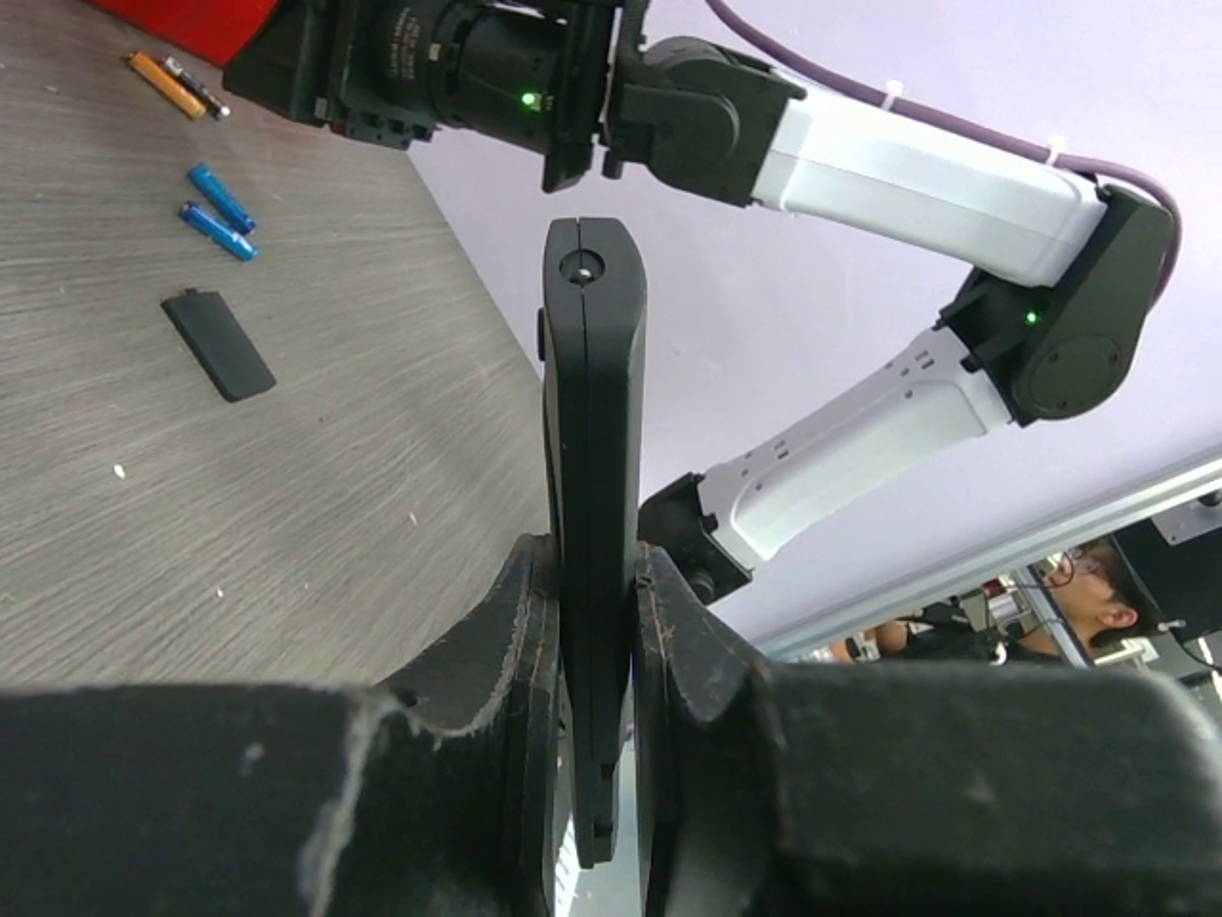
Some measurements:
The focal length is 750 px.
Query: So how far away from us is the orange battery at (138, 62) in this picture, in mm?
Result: 415 millimetres
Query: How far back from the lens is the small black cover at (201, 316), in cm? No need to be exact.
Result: 37 centimetres
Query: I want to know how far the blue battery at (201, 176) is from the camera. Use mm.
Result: 417 millimetres
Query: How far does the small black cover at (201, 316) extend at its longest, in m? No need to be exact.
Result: 0.06 metres
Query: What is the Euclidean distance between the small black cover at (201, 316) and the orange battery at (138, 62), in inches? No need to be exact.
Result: 7 inches
